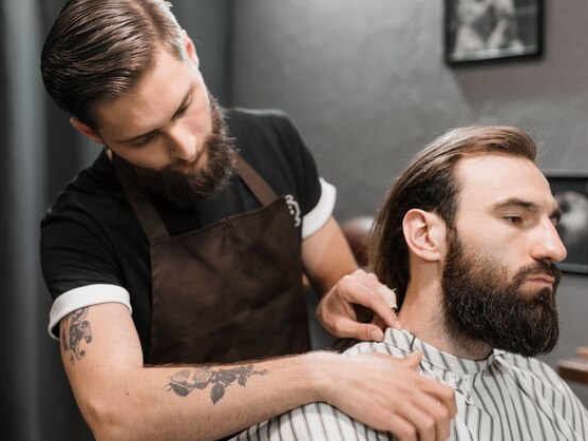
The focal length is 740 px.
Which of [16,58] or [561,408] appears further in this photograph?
[16,58]

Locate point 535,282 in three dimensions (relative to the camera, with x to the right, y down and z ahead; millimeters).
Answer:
(483, 123, 1476)

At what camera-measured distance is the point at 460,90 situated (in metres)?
2.78

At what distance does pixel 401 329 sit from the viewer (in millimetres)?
1619

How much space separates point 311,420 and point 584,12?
1692 millimetres

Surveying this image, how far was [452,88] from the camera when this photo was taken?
9.21 feet

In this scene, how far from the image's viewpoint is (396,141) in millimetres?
3033

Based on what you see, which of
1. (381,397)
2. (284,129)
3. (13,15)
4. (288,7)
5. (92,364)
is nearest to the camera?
(381,397)

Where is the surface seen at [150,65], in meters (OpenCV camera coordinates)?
(-0.29, -0.32, 1.51)

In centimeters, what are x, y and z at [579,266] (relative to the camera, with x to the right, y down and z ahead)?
(94, 15, 243)

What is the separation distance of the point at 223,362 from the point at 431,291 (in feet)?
1.81

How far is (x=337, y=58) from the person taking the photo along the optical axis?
326 cm

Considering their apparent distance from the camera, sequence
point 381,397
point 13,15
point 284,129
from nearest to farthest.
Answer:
point 381,397 → point 284,129 → point 13,15

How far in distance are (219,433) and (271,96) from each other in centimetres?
241

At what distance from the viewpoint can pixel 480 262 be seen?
151cm

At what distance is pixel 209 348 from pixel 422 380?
27.4 inches

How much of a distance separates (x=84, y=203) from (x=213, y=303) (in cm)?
38

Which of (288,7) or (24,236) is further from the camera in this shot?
(288,7)

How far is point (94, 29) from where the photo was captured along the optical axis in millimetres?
1508

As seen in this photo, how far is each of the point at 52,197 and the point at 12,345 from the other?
1.84 feet

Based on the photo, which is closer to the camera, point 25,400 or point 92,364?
point 92,364

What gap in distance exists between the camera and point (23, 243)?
262 cm

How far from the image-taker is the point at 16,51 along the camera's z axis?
8.42 ft
